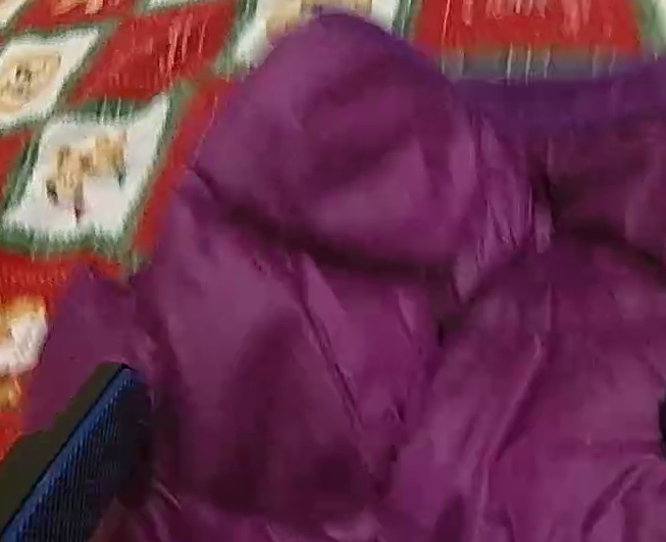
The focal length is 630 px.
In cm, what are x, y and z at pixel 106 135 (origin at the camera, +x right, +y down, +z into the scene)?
(-10.6, -6.0, 27.4)

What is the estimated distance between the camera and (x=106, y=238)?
0.235 meters

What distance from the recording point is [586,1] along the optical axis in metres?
0.243

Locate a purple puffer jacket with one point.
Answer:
[551, 299]

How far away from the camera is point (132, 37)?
32.9 centimetres

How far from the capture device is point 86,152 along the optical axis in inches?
10.65

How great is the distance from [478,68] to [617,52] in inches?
2.29

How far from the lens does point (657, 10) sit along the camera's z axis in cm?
23.2

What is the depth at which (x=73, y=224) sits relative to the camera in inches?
9.60

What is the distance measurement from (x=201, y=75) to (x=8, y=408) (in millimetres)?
171

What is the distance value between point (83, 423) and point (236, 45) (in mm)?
234

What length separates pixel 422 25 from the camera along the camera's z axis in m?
0.258

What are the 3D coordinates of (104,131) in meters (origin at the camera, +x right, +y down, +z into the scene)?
(-0.108, -0.062, 0.276)

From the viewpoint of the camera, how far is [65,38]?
13.78 inches
